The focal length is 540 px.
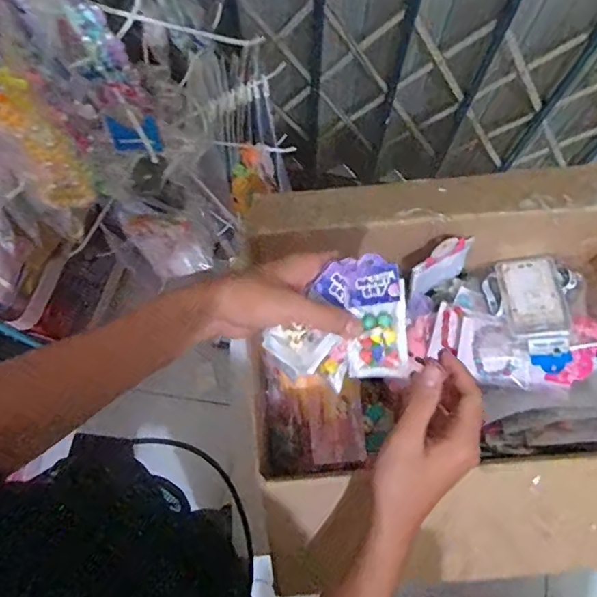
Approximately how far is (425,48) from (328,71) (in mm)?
195

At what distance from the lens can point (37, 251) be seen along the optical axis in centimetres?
104.3

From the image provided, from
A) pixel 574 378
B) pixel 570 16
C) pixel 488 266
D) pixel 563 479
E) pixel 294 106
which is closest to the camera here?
pixel 563 479

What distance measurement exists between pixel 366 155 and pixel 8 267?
2.733 feet

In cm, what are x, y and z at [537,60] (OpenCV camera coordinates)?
(44.2, -44.1, 100.5)

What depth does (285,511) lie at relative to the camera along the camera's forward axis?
0.491m

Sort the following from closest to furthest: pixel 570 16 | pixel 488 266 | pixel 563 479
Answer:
pixel 563 479 < pixel 488 266 < pixel 570 16

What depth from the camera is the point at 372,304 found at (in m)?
0.432

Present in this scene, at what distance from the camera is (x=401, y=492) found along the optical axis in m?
0.408

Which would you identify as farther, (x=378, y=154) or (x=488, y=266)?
(x=378, y=154)

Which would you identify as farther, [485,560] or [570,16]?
[570,16]

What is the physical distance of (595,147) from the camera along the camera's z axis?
1.177 m

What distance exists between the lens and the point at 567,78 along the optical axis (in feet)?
3.223

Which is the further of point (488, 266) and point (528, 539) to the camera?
point (488, 266)

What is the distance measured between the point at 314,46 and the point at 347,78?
0.113 metres

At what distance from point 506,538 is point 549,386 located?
0.605ft

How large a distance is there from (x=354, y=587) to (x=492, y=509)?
16.4 centimetres

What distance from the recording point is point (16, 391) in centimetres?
39.8

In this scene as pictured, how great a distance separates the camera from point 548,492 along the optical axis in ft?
1.605

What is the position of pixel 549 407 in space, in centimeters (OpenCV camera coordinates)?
(27.9, 12.1, 60.3)

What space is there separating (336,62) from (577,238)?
646 millimetres

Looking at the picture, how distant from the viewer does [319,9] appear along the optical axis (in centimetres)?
94.4

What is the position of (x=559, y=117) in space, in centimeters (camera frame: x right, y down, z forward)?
(60.1, -41.6, 124.8)
